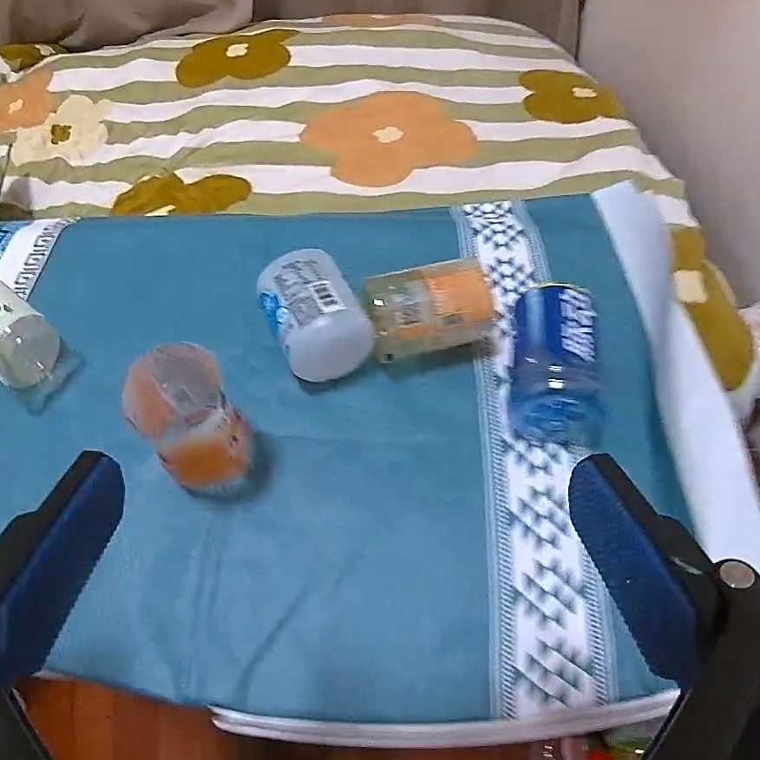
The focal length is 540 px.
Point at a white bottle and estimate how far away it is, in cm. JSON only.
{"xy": [323, 332], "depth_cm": 32.7}
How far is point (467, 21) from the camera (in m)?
1.194
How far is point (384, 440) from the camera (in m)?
0.336
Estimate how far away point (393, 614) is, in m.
0.265
